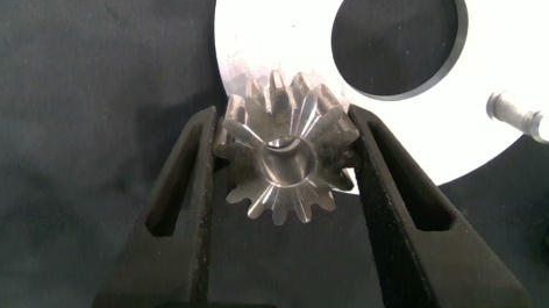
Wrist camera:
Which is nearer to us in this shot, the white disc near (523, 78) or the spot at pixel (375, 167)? The spot at pixel (375, 167)
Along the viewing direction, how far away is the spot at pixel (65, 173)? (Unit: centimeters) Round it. About 17 cm
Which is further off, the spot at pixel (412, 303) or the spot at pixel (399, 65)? The spot at pixel (399, 65)
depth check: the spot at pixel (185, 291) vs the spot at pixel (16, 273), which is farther The spot at pixel (16, 273)
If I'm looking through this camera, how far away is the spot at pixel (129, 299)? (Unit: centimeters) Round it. About 6 cm
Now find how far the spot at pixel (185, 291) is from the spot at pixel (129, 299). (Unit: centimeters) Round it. About 1 cm
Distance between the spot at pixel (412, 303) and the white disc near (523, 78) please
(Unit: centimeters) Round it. About 12 cm
